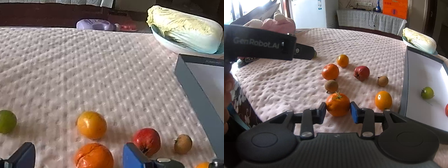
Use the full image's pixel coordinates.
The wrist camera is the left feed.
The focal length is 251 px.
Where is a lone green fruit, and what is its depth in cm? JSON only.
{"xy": [5, 121], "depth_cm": 29.0}
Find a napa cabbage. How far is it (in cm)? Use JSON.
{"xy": [185, 32], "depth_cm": 54.7}
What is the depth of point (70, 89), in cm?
39.3
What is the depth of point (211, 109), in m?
0.31
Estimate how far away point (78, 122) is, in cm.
30.6
